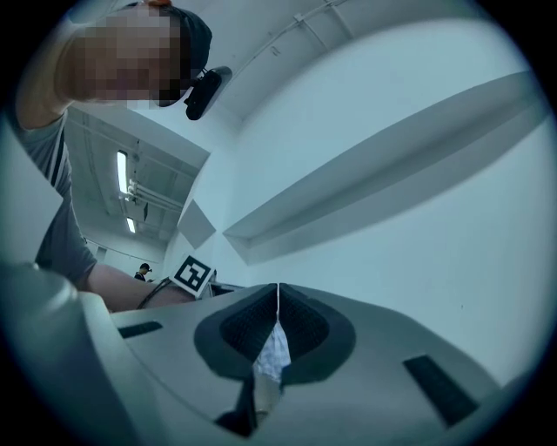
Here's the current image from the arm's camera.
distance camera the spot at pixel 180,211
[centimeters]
Looks like 234.2 centimeters.
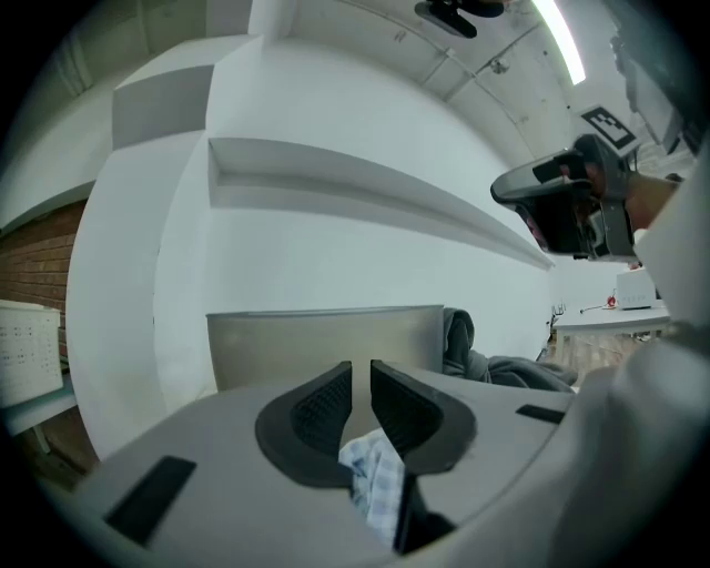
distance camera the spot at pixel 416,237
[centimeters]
Looks like 72.7 centimeters.
